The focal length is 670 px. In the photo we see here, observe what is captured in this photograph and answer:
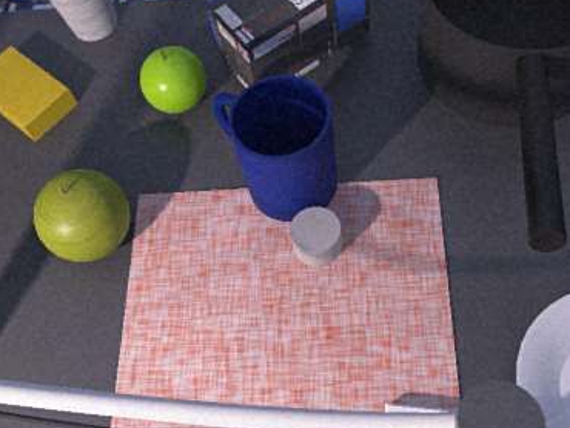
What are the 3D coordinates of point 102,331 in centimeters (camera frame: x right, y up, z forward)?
(-15.0, -9.7, 54.0)

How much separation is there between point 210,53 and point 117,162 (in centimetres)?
14.7

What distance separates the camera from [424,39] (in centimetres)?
58.0

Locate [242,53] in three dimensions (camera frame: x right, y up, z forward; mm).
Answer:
(-37, 139, 588)

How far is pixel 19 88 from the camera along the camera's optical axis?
2.123 feet

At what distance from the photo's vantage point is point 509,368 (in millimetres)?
488

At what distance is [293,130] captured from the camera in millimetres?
577

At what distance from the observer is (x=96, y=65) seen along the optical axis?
2.240 feet

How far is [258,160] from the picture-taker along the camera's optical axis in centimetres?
49.1

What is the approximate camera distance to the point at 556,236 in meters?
0.404

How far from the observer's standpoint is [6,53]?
2.205 feet
